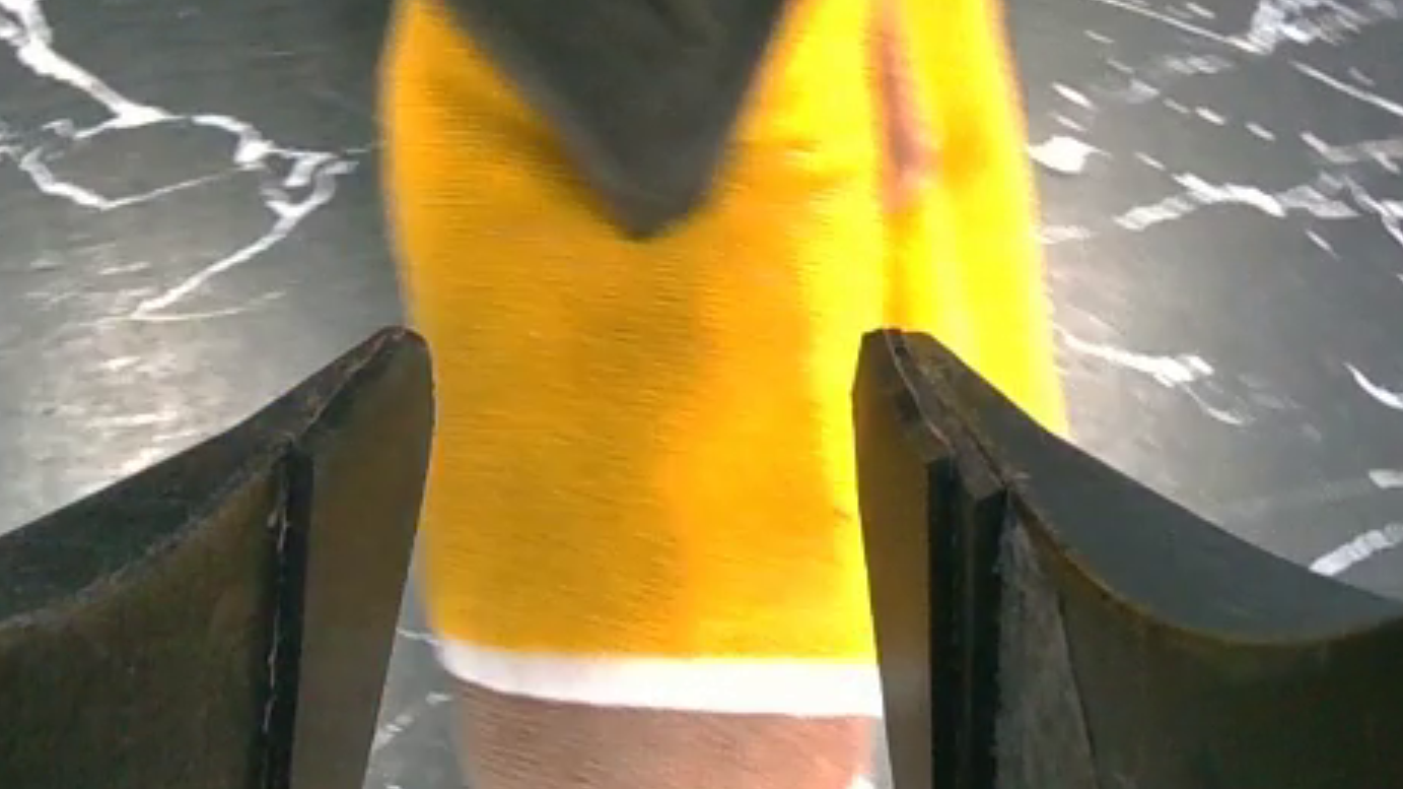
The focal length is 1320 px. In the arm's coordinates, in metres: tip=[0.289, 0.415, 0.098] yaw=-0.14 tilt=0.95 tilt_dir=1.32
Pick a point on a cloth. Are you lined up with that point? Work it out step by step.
Cloth: pixel (643, 546)
Going straight down, the gripper lands at: (608, 342)
Error right in the image ≈ 0.005 m
Error up in the image ≈ -0.029 m
Image right, in the arm's axes = (cos(yaw), sin(yaw)) = (cos(-0.14), sin(-0.14)) = (0.990, -0.140)
Image up, in the arm's axes = (-sin(yaw), cos(yaw)) = (0.140, 0.990)
Move = error right × image right + error up × image up = 0.005 × (0.990, -0.140) + (-0.029) × (0.140, 0.990) = (0.001, -0.029) m
Goal = tip + move = (0.289, 0.415) + (0.001, -0.029) = (0.290, 0.386) m
Distance to move = √(0.001² + (-0.029)²) = 0.029 m
Lined up (within 0.02 m)? 0.029 ≥ 0.02, so no
